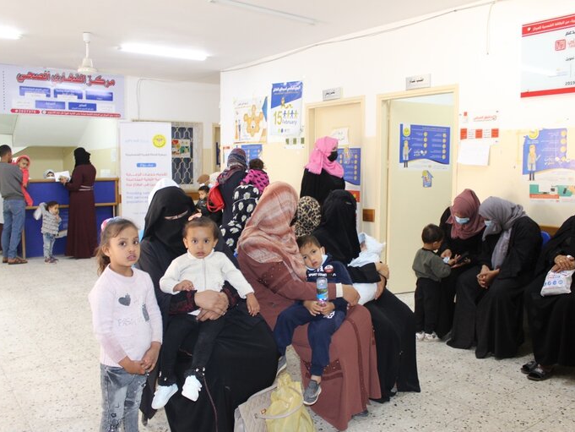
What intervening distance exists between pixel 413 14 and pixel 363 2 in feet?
2.14

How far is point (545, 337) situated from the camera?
11.2 ft

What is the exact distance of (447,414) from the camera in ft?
9.58

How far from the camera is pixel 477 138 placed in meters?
4.54

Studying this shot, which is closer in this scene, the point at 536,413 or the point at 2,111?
the point at 536,413

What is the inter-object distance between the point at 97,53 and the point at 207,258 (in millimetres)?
5406

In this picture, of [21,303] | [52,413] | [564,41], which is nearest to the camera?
[52,413]

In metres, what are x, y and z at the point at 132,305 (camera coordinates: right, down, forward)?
(-0.65, 0.38, 2.19)

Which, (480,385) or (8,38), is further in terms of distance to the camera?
(8,38)

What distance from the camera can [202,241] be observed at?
2.47 m

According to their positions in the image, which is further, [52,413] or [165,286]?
[52,413]

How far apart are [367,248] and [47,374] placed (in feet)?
7.50

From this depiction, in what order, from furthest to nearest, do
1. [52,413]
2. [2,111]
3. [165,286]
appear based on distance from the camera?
[2,111]
[52,413]
[165,286]

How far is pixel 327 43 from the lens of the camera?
6.07 meters

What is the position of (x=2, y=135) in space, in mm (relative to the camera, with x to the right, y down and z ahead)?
(-5660, -1595, 10325)

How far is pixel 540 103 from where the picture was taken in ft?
13.4

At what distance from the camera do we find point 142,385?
2.34 m

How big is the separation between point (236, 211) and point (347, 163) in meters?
2.29

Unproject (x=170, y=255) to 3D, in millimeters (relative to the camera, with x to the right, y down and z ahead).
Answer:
(-603, 205, 2689)

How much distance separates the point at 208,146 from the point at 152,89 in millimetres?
1426

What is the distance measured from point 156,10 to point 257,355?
374cm

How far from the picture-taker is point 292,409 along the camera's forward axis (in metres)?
2.35

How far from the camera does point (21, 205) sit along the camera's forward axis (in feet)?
23.8
